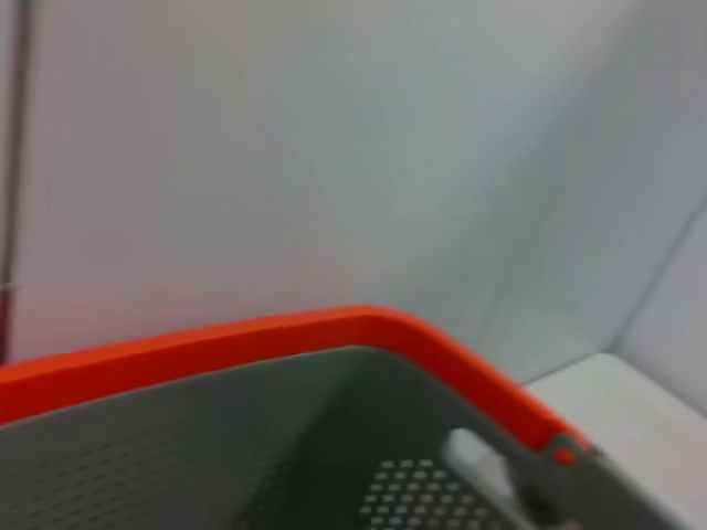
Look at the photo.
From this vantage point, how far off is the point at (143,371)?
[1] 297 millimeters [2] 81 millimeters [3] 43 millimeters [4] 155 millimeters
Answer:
1
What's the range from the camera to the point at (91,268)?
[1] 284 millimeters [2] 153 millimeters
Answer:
1
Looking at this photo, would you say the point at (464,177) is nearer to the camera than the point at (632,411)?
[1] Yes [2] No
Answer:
1
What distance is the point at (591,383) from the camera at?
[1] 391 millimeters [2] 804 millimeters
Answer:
2
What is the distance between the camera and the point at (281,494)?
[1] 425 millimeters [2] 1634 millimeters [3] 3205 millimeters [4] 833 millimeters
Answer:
1
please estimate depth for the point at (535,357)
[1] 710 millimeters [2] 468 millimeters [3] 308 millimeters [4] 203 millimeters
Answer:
1
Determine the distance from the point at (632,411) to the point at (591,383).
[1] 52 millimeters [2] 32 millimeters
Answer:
1
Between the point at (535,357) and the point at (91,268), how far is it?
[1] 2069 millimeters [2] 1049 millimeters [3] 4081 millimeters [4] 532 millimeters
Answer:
4
